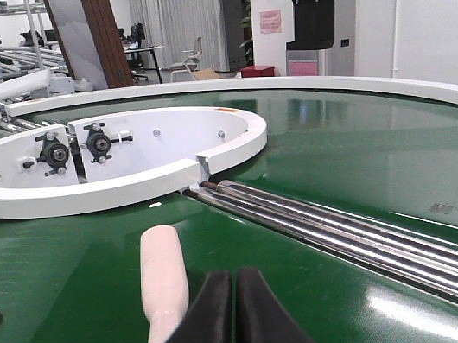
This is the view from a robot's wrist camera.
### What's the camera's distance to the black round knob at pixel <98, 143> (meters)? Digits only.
1.112

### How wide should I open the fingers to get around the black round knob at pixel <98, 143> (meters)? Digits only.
0.060

